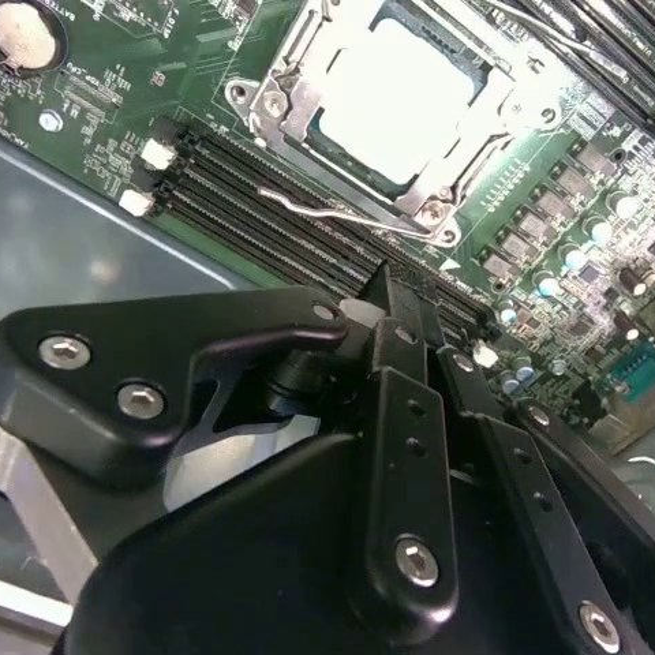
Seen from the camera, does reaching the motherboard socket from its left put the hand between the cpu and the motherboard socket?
no
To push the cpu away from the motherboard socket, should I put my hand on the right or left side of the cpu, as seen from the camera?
left
